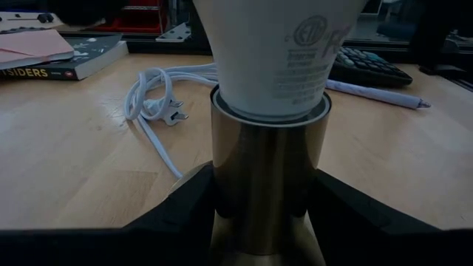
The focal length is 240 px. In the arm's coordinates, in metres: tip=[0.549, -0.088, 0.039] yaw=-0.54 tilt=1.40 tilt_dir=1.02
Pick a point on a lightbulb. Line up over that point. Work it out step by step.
Lightbulb: pixel (273, 55)
Where the gripper would land: (254, 225)
Error right in the picture ~ -0.004 m
Error up in the picture ~ -0.027 m, after correcting for the viewing angle (in raw pixels, the point is above the landing spot)
Picture right, in the arm's axes = (cos(yaw), sin(yaw)) = (cos(-0.54), sin(-0.54)) = (0.858, -0.514)
Picture up, in the arm's axes = (-sin(yaw), cos(yaw)) = (0.514, 0.858)
Move = error right * picture right + error up * picture up = -0.004 * (0.858, -0.514) + (-0.027) * (0.514, 0.858) = (-0.017, -0.021) m
Goal = tip + move = (0.549, -0.088) + (-0.017, -0.021) = (0.532, -0.109) m
Distance to move = sqrt((-0.017)**2 + (-0.021)**2) = 0.027 m
Lined up before the move (within 0.02 m)? 0.027 >= 0.02, so no
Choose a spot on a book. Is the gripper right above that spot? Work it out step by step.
Book: pixel (55, 55)
Where the gripper would land: (254, 225)
Error right in the picture ~ -0.243 m
Error up in the picture ~ 0.225 m
Picture right, in the arm's axes = (cos(yaw), sin(yaw)) = (cos(-0.54), sin(-0.54)) = (0.858, -0.514)
Picture up, in the arm's axes = (-sin(yaw), cos(yaw)) = (0.514, 0.858)
Move = error right * picture right + error up * picture up = -0.243 * (0.858, -0.514) + 0.225 * (0.514, 0.858) = (-0.093, 0.318) m
Goal = tip + move = (0.549, -0.088) + (-0.093, 0.318) = (0.456, 0.230) m
Distance to move = sqrt((-0.093)**2 + 0.318**2) = 0.331 m
Lined up (within 0.02 m)? 0.331 >= 0.02, so no
